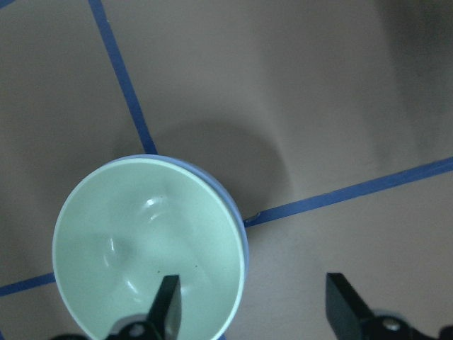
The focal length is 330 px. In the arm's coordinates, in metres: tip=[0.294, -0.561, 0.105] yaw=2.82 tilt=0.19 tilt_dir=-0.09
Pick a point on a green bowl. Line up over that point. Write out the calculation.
Green bowl: pixel (141, 241)
Where the gripper would land: (268, 219)
Gap right in the image ~ -0.106 m
Gap up in the image ~ -0.020 m
Image right, in the arm's axes = (cos(yaw), sin(yaw)) = (cos(2.82), sin(2.82)) = (-0.949, 0.316)
Image up, in the arm's axes = (-sin(yaw), cos(yaw)) = (-0.316, -0.949)
Move = gap right * image right + gap up * image up = -0.106 * (-0.949, 0.316) + (-0.020) * (-0.316, -0.949) = (0.107, -0.015) m
Goal = tip + move = (0.294, -0.561) + (0.107, -0.015) = (0.401, -0.576) m
Length of the move = sqrt(0.107**2 + (-0.015)**2) = 0.108 m
Already lined up (within 0.02 m)? 0.108 >= 0.02, so no
